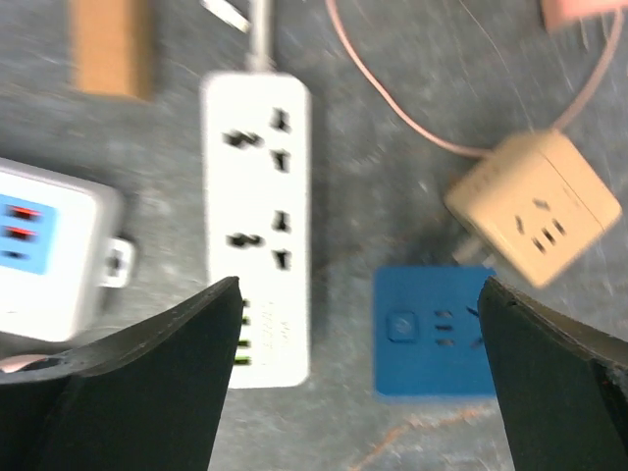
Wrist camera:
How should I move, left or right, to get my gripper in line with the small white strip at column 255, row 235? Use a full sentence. For alignment with the small white strip at column 255, row 235, the direction of travel is left.
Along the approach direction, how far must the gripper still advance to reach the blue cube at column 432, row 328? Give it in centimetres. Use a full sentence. Looking down the gripper's axis, the fingertips are behind the blue cube at column 432, row 328 by 2 centimetres.
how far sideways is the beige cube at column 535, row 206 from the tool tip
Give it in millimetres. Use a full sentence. The off-center distance of the beige cube at column 535, row 206 from the gripper centerline is 81 millimetres right.
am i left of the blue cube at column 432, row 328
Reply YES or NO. YES
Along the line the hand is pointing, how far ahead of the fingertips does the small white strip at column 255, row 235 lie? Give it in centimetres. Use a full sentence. The fingertips would draw level with the small white strip at column 255, row 235 after a forward move of 5 centimetres.
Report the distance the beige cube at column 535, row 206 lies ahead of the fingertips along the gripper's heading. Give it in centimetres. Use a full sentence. The forward offset of the beige cube at column 535, row 206 from the gripper's fingertips along the tool axis is 5 centimetres.
